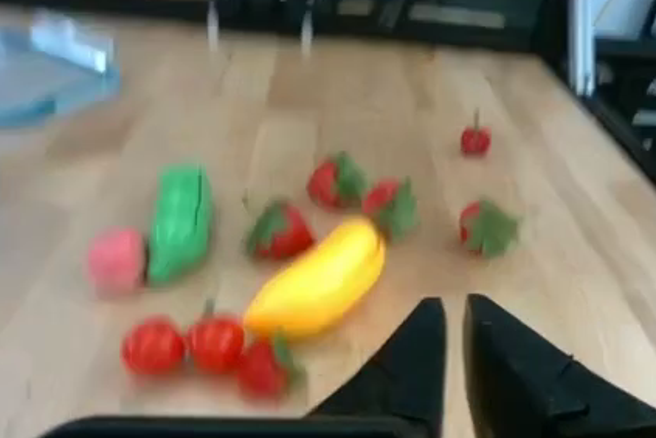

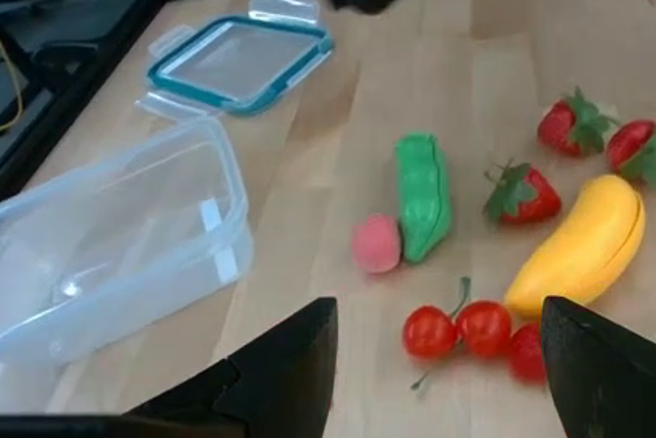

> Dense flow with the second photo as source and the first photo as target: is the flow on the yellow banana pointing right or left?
left
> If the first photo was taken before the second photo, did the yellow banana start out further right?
no
